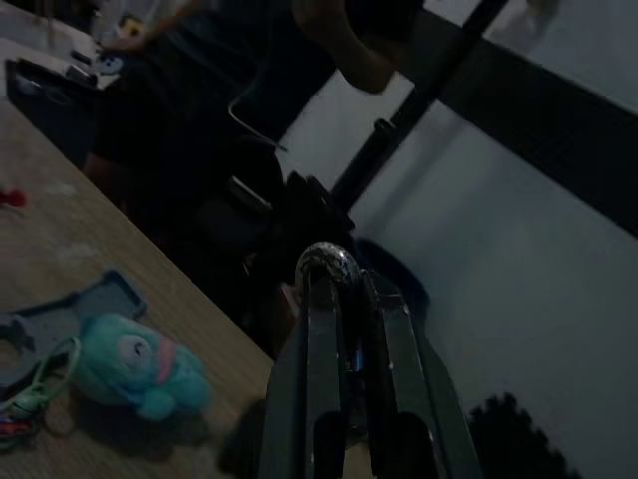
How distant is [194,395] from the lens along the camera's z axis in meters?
0.280

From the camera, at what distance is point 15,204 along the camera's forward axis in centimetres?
36.4

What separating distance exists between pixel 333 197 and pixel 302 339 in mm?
1240

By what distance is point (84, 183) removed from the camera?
1.486 feet

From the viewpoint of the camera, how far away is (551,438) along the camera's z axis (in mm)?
973

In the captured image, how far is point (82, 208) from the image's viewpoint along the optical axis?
0.421 m

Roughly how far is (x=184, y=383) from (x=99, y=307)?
0.103 m

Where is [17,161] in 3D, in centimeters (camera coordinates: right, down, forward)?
(-32.5, -8.4, 42.2)

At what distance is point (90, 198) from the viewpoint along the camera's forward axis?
43.9 cm

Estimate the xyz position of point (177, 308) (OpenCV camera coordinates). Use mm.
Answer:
(-139, 67, 387)

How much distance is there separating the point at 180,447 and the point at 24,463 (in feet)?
0.302

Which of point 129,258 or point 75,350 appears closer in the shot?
point 75,350

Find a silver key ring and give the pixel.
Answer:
(327, 262)

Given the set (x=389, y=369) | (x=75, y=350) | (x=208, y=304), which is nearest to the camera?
(x=389, y=369)

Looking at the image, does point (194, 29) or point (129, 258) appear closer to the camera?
point (129, 258)

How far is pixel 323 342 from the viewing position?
75 mm

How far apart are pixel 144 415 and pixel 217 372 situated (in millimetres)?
102

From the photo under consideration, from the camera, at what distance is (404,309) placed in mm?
84
